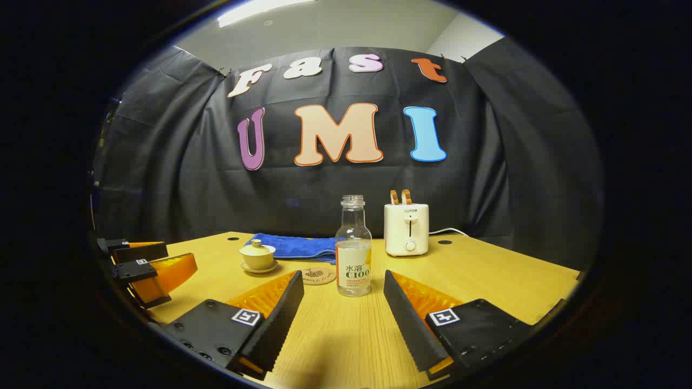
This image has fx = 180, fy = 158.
Operator: For this image, is the point at x=370, y=207 less than 200 cm away from the camera?
Robot: Yes.
Operator: If you measured from the camera, how much farther would the point at x=361, y=126 be than the cream toaster at x=406, y=229? Reply in plain English.
Robot: The front-to-back separation from the cream toaster at x=406, y=229 back to the point at x=361, y=126 is 22.6 cm.
Operator: I need to know which of the point at x=313, y=322 and the point at x=446, y=102 is farther from the camera. Reply in plain English.
Robot: Ranking the point at x=313, y=322 and the point at x=446, y=102 by depth, the farther comes out as the point at x=446, y=102.
Operator: What's the distance between the cream toaster at x=406, y=229 and the point at x=446, y=102? Reply in plain English.
Robot: A string stretched from the cream toaster at x=406, y=229 to the point at x=446, y=102 would measure 79.3 cm.
Operator: Camera distance of the point at x=274, y=95? Reply in plain English.
Robot: The range from the camera to the point at x=274, y=95 is 72.8 cm.
Operator: Say how far the point at x=388, y=109 is from the point at x=361, y=126. Reply in plain English.
Robot: The real-world distance between the point at x=388, y=109 and the point at x=361, y=126 is approximately 17.1 cm.
Operator: From where this photo was taken, how far away is the point at x=426, y=174? Reply in plain English.
Robot: Seen from the camera, the point at x=426, y=174 lies at a depth of 69.0 cm.
